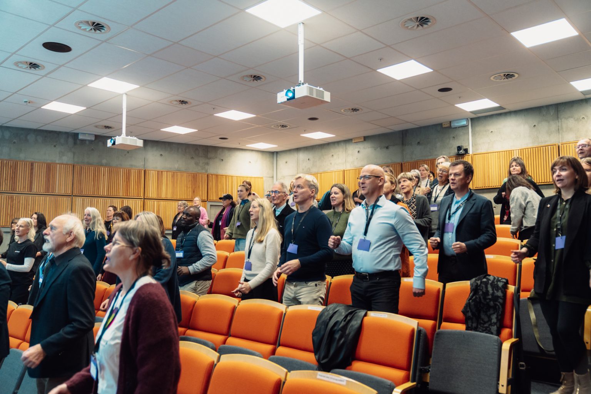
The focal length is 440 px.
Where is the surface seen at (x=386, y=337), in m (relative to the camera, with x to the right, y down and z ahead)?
(0.51, 0.79, 2.49)

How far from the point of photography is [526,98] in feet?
25.7

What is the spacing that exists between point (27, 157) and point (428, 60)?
28.3ft

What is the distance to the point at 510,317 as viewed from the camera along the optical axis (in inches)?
107

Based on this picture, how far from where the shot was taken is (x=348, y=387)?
1.87 meters

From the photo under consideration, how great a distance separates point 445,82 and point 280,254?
14.2 feet

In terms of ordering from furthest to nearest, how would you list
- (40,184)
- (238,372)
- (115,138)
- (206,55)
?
(40,184), (115,138), (206,55), (238,372)

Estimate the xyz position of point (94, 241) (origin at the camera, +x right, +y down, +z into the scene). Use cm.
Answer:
(-226, 50, 499)

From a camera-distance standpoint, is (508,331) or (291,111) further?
(291,111)

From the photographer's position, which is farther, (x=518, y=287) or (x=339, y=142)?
(x=339, y=142)

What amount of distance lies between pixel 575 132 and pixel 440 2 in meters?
4.95

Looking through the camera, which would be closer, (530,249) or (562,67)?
(530,249)

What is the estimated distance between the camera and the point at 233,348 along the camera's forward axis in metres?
2.86

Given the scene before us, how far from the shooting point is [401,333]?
2.45m

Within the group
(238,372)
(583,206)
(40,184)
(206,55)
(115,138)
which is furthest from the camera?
(40,184)

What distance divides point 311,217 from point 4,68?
17.8 feet

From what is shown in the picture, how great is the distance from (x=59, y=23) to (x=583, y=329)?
5577mm

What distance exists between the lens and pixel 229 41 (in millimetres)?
5430

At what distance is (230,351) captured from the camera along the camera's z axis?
2.88 metres

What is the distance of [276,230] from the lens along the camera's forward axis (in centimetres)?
381

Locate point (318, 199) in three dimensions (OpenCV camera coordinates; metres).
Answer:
(0.62, 0.07, 12.29)

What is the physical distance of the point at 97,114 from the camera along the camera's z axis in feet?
28.4

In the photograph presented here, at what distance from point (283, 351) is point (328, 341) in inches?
17.2
